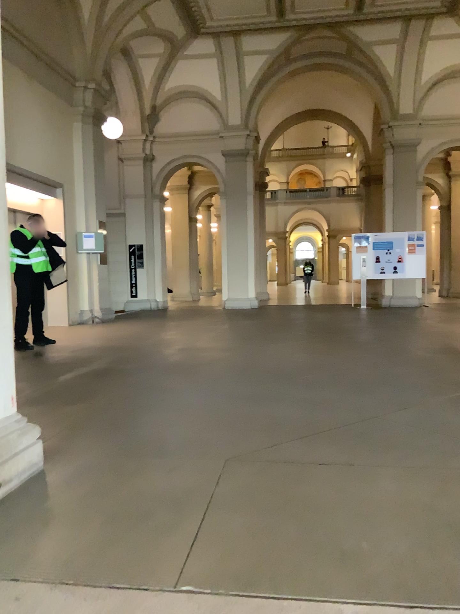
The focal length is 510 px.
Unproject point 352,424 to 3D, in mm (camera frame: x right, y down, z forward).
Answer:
(710, 716, 2936)

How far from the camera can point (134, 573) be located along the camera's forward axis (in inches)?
59.1

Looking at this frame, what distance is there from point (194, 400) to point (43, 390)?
117 cm

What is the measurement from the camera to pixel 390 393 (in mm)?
3656

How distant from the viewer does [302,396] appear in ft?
12.0

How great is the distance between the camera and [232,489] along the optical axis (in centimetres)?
207

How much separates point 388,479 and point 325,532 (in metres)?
0.55

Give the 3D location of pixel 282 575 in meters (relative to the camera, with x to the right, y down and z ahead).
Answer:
(0.16, 0.80, 1.48)

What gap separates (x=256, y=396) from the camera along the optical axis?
3.65m

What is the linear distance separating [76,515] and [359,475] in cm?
117

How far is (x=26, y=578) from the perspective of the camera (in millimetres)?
1489

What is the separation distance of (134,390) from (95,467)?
1.51 metres

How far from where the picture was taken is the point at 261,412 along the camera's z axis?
322 centimetres

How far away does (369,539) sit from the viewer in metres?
1.67

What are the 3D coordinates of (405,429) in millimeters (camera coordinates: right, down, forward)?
(974, 714, 2820)

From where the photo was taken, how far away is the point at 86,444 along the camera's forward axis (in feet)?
8.65

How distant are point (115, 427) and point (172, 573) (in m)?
1.52
